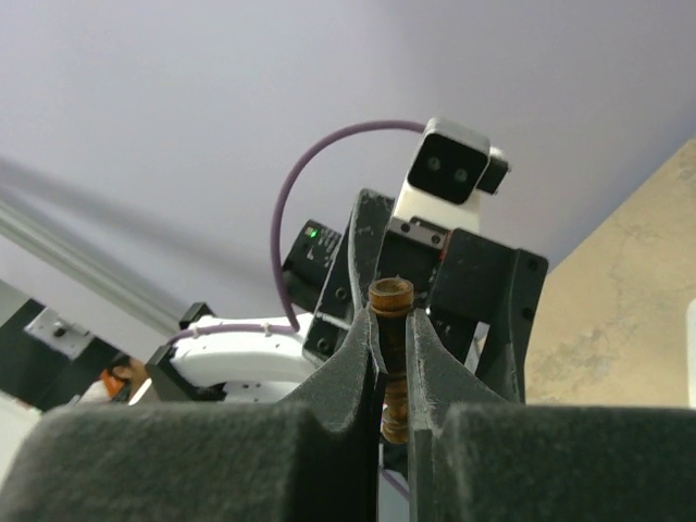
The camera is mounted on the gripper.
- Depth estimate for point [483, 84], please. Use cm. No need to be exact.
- Approximately 64cm
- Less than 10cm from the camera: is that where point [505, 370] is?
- No
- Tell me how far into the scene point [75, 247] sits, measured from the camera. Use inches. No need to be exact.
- Approximately 31in
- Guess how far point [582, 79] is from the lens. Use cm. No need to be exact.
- Approximately 62cm
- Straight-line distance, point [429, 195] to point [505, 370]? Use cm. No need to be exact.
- Approximately 12cm
